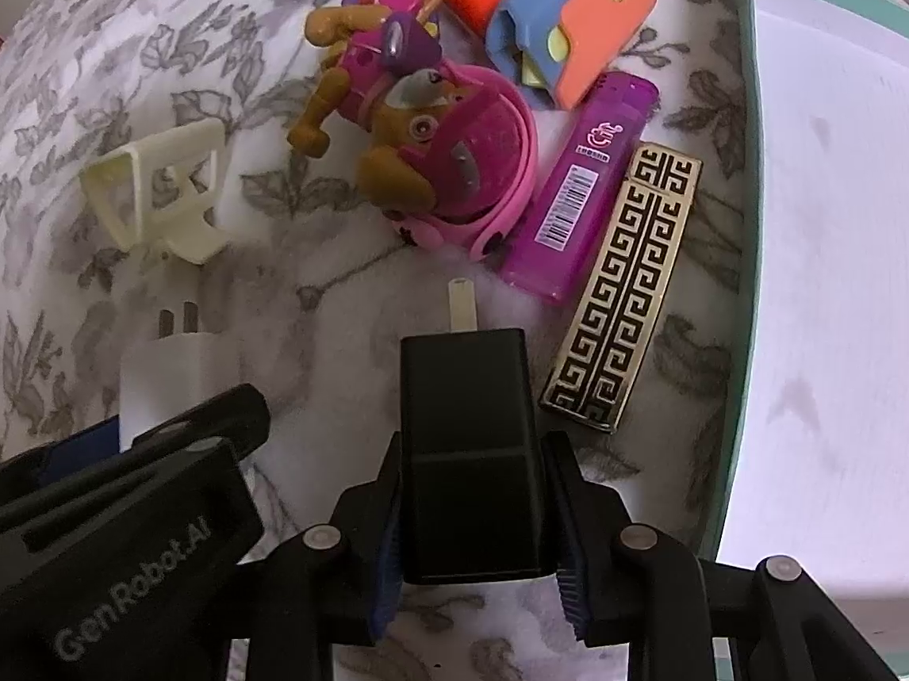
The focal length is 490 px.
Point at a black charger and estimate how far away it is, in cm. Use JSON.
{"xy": [468, 457], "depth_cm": 9.5}
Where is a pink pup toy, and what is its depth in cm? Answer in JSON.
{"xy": [434, 148], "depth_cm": 11.2}
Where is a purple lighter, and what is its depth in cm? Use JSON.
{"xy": [586, 187], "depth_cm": 13.0}
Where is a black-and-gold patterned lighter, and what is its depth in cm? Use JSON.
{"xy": [625, 290], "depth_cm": 11.7}
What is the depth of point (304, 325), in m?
0.15
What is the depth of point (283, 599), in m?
0.06
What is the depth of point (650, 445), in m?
0.12
